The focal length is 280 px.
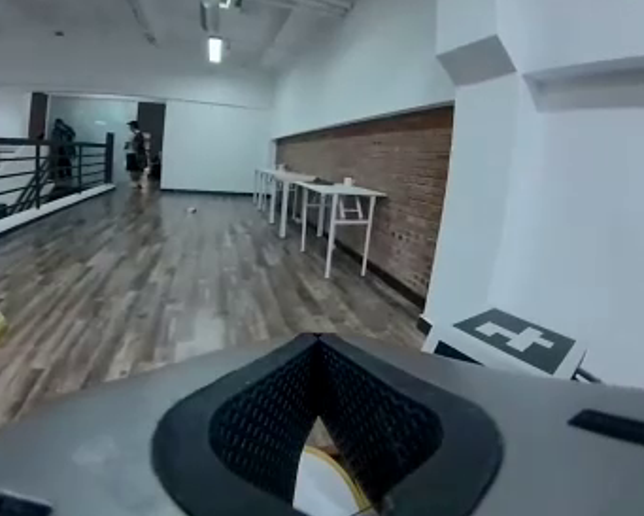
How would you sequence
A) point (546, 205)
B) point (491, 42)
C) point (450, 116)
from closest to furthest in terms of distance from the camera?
point (491, 42)
point (546, 205)
point (450, 116)

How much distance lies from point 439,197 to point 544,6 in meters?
1.28

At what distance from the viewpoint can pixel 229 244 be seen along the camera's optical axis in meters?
2.99

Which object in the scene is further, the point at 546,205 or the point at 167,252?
the point at 167,252

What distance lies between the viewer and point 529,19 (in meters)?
0.86

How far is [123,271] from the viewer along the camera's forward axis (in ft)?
6.62

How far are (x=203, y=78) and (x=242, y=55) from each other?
92.7 cm

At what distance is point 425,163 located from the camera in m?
1.93

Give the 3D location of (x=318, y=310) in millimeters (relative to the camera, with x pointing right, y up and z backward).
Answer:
(-24, -352, -1922)

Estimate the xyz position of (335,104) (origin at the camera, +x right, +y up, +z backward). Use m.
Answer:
(0.158, 1.704, -2.895)

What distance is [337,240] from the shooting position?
3.32 m

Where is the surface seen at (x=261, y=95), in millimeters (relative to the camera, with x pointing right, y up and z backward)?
(-1238, 3264, -5099)

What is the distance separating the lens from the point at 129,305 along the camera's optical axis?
1621 millimetres

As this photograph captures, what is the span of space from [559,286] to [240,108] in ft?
18.77

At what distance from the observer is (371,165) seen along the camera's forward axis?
8.477 ft

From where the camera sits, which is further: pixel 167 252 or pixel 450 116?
pixel 167 252

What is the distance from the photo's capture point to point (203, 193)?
5.59m

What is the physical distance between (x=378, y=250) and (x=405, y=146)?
93.1cm

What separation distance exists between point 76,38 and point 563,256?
732.1 cm

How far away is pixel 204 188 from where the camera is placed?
214.43 inches

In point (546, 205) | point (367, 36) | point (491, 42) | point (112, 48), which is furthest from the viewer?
point (112, 48)

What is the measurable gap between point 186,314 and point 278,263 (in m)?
1.12

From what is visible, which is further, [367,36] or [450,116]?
[367,36]
